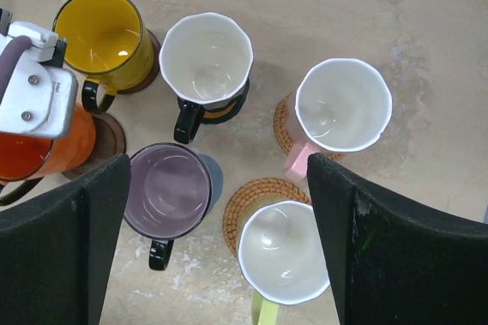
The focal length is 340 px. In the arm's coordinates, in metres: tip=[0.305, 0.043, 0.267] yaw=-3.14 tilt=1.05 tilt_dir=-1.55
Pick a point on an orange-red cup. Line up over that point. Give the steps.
Orange-red cup: at (10, 157)
Where the gripper would land: (226, 169)
Gap right in the image ≈ -0.221 m
Gap up in the image ≈ 0.012 m
Image right, in the arm's axes = (cos(yaw), sin(yaw)) = (cos(-3.14), sin(-3.14)) = (-1.000, -0.002)
Image up, in the arm's axes = (-sin(yaw), cos(yaw)) = (0.002, -1.000)
Move = gap right × image right + gap up × image up = -0.221 × (-1.000, -0.002) + 0.012 × (0.002, -1.000) = (0.221, -0.012) m
Target = tip + move = (0.305, 0.043) + (0.221, -0.012) = (0.526, 0.031) m
Length of the move = √(0.221² + (-0.012)²) = 0.221 m
Lined up before moving (within 0.02 m)? 0.221 ≥ 0.02, so no
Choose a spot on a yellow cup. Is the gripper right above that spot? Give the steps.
Yellow cup: at (109, 48)
Where the gripper would land: (226, 169)
Gap right in the image ≈ -0.142 m
Gap up in the image ≈ 0.147 m
Image right, in the arm's axes = (cos(yaw), sin(yaw)) = (cos(-3.14), sin(-3.14)) = (-1.000, -0.002)
Image up, in the arm's axes = (-sin(yaw), cos(yaw)) = (0.002, -1.000)
Move = gap right × image right + gap up × image up = -0.142 × (-1.000, -0.002) + 0.147 × (0.002, -1.000) = (0.142, -0.147) m
Target = tip + move = (0.305, 0.043) + (0.142, -0.147) = (0.447, -0.104) m
Length of the move = √(0.142² + (-0.147)²) = 0.204 m
Lined up (within 0.02 m)? 0.204 ≥ 0.02, so no
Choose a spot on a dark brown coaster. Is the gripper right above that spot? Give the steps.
Dark brown coaster: at (109, 132)
Where the gripper would land: (226, 169)
Gap right in the image ≈ -0.140 m
Gap up in the image ≈ 0.045 m
Image right, in the arm's axes = (cos(yaw), sin(yaw)) = (cos(-3.14), sin(-3.14)) = (-1.000, -0.002)
Image up, in the arm's axes = (-sin(yaw), cos(yaw)) = (0.002, -1.000)
Move = gap right × image right + gap up × image up = -0.140 × (-1.000, -0.002) + 0.045 × (0.002, -1.000) = (0.140, -0.045) m
Target = tip + move = (0.305, 0.043) + (0.140, -0.045) = (0.445, -0.002) m
Length of the move = √(0.140² + (-0.045)²) = 0.147 m
Lined up (within 0.02 m)? 0.147 ≥ 0.02, so no
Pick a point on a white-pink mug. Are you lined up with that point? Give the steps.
White-pink mug: at (340, 108)
Where the gripper would land: (226, 169)
Gap right in the image ≈ 0.125 m
Gap up in the image ≈ 0.065 m
Image right, in the arm's axes = (cos(yaw), sin(yaw)) = (cos(-3.14), sin(-3.14)) = (-1.000, -0.002)
Image up, in the arm's axes = (-sin(yaw), cos(yaw)) = (0.002, -1.000)
Move = gap right × image right + gap up × image up = 0.125 × (-1.000, -0.002) + 0.065 × (0.002, -1.000) = (-0.125, -0.065) m
Target = tip + move = (0.305, 0.043) + (-0.125, -0.065) = (0.180, -0.022) m
Length of the move = √((-0.125)² + (-0.065)²) = 0.141 m
Lined up (within 0.02 m)? 0.141 ≥ 0.02, so no
